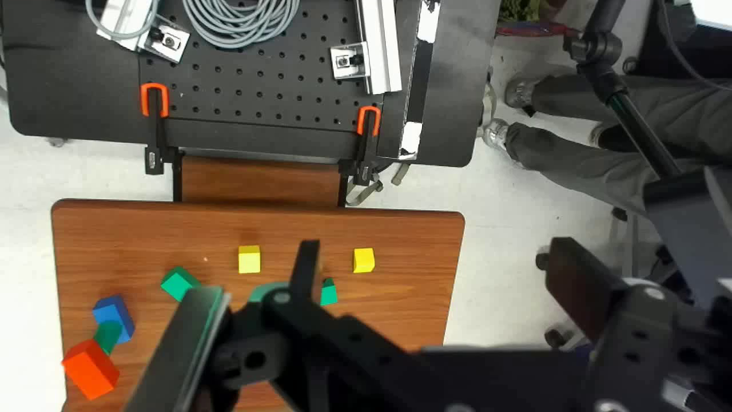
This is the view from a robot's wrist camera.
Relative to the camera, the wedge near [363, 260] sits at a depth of 64.5 cm.
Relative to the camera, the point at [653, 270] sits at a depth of 157.0 cm.
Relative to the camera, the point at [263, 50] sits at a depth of 52.0 cm.
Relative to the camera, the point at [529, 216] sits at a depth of 152.6 cm.
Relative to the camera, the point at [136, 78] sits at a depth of 50.4 cm.
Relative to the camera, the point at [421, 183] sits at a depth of 138.5 cm.
